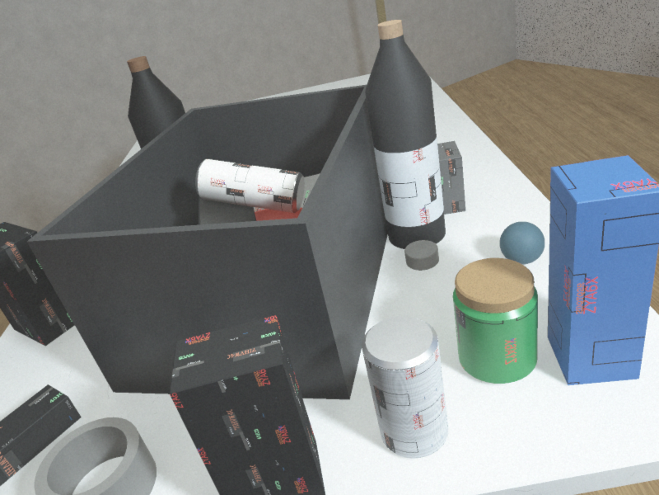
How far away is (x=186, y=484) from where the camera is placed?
0.53m

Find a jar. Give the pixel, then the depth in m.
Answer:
(496, 320), 0.505 m

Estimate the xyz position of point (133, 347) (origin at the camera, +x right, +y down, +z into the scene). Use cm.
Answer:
(-22.0, 11.3, 60.5)

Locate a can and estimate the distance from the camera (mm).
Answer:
(250, 186), 677 mm

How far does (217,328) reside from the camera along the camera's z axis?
0.56 metres

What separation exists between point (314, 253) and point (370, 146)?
1.023 ft

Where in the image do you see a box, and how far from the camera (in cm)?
[28,289], 73.9 cm

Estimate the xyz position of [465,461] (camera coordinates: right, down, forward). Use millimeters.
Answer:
(123, 194, 488)

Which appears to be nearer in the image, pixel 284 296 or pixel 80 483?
pixel 284 296

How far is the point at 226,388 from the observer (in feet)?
1.32

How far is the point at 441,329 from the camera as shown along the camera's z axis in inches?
25.22

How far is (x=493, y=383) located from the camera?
549 mm

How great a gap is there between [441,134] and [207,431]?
0.89 metres

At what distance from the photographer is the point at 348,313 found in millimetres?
590

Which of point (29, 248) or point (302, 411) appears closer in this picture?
point (302, 411)

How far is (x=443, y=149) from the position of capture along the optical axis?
33.37 inches

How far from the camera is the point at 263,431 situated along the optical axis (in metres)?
0.43

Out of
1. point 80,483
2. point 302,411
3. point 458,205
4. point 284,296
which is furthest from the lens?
point 458,205

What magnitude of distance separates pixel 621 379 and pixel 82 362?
649 millimetres

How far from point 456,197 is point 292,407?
52.4 centimetres
